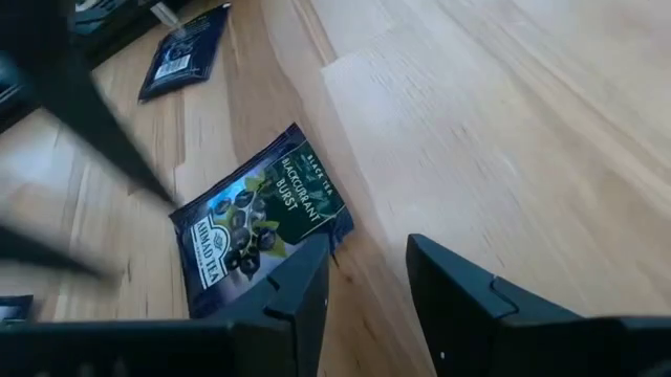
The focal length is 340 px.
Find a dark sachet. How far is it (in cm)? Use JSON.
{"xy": [247, 223], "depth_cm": 14.1}
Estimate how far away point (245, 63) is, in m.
0.197
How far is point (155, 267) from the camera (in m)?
0.156
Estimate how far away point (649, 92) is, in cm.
10.2
